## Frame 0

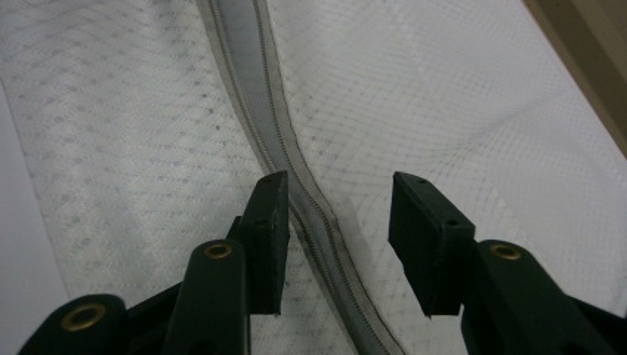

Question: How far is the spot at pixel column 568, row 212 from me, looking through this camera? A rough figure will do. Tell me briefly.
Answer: The camera is 217 mm from the spot at pixel column 568, row 212.

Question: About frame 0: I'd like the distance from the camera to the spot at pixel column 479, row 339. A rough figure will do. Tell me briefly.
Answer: The camera is 64 mm from the spot at pixel column 479, row 339.

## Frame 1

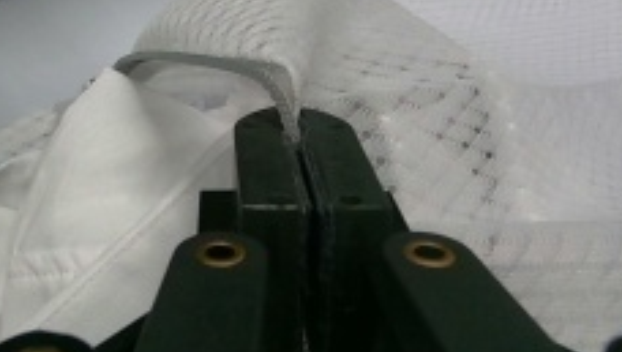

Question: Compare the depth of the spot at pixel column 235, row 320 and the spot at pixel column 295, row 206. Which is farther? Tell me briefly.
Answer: The spot at pixel column 295, row 206 sits farther back.

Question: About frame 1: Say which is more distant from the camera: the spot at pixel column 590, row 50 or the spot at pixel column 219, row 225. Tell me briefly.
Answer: It's the spot at pixel column 590, row 50.

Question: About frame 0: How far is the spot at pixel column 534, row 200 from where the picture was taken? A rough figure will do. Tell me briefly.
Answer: The depth is 202 mm.

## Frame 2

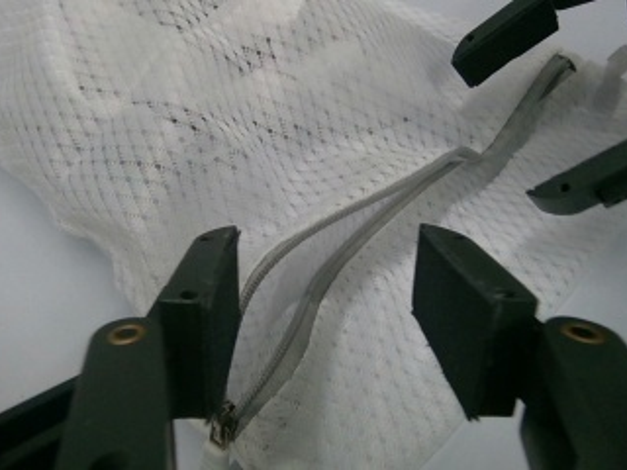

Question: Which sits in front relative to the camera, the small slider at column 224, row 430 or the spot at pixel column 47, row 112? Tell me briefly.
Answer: The small slider at column 224, row 430.

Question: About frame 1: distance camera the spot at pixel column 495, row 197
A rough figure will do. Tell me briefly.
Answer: Depth: 220 mm.

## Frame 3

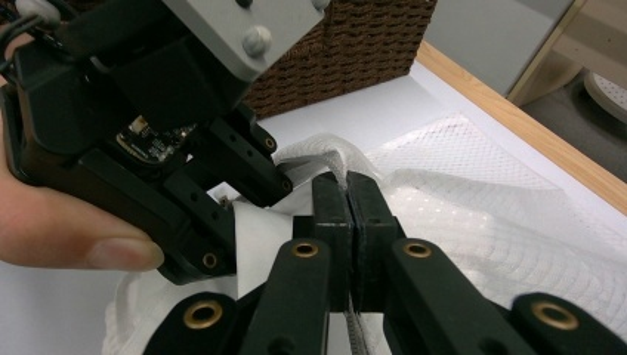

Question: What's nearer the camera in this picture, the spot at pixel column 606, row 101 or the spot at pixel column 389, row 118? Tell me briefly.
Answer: The spot at pixel column 389, row 118 is the nearer one.

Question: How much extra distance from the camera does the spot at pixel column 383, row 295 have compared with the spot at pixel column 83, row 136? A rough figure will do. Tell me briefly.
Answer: The gap is 24 mm.

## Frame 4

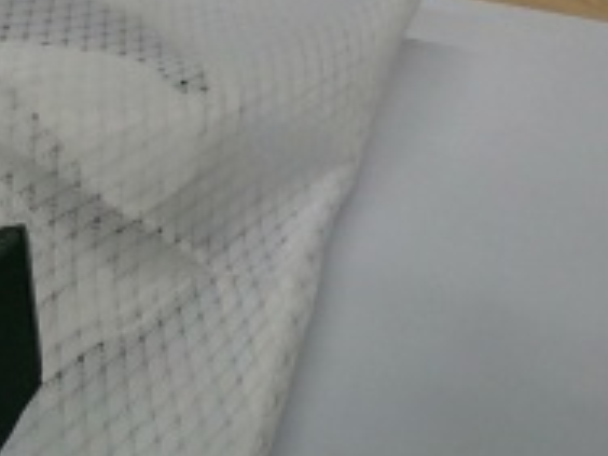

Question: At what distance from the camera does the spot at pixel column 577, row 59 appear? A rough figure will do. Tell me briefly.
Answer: Looks like 328 mm.

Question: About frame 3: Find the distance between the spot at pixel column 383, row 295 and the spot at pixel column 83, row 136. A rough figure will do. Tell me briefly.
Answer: Around 91 mm.

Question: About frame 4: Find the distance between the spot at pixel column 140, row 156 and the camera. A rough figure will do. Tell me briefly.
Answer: Estimated at 209 mm.

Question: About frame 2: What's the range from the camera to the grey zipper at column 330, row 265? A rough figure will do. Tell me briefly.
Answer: Roughly 166 mm.

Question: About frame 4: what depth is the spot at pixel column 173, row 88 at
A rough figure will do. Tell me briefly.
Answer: The camera is 222 mm from the spot at pixel column 173, row 88.

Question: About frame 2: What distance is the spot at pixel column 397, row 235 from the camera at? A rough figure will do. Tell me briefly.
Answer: Somewhere near 179 mm.

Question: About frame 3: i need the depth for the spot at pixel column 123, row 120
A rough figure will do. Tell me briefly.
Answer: Approximately 81 mm.

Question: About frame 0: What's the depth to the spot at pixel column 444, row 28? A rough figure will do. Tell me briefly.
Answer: Approximately 227 mm.

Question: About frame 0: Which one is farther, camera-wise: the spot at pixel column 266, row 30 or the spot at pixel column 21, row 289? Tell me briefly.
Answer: The spot at pixel column 266, row 30 is the more distant one.

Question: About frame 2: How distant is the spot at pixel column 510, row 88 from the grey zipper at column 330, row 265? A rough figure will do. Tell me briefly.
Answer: Somewhere around 136 mm.

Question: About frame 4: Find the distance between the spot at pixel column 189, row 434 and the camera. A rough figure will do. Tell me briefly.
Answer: I'd estimate 182 mm.

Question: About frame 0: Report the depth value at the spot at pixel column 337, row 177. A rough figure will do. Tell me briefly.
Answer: Roughly 134 mm from the viewpoint.

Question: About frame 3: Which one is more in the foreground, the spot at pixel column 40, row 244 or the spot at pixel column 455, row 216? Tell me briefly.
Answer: It's the spot at pixel column 40, row 244.

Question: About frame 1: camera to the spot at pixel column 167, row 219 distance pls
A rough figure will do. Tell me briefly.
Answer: Maybe 114 mm.

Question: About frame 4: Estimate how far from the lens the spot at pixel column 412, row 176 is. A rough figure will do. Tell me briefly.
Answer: Estimated at 265 mm.

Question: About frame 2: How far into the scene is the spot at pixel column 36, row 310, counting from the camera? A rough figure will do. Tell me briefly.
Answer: Looks like 159 mm.

